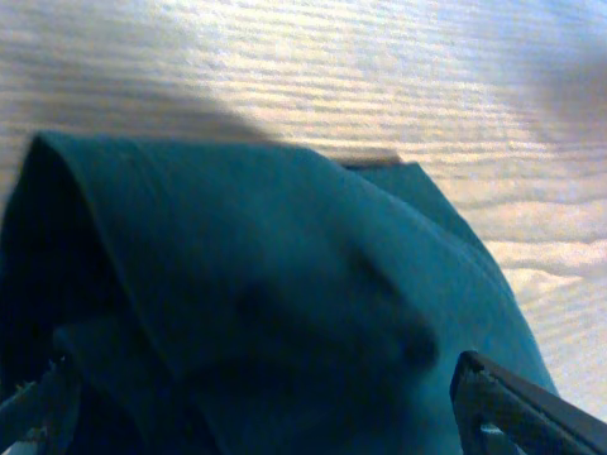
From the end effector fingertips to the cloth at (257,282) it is 57mm.
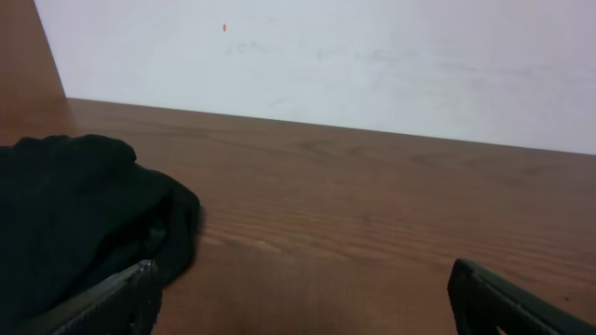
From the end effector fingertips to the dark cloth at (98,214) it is 187mm.
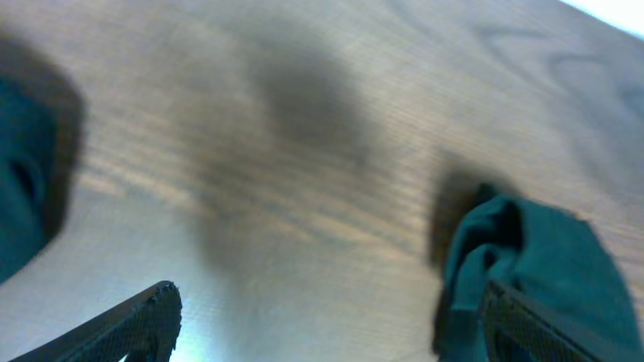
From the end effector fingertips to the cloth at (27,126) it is 180mm.
